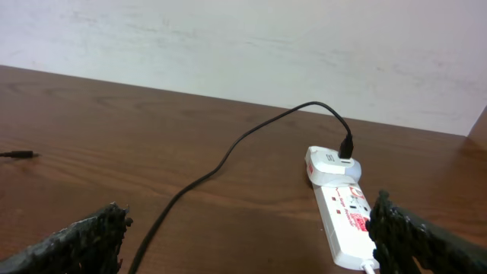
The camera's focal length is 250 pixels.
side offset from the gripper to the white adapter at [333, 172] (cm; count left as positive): -12.3
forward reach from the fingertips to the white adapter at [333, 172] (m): 0.210
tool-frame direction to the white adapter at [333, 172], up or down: down
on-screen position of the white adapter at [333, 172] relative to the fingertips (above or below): above
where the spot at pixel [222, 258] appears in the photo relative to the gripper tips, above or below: below
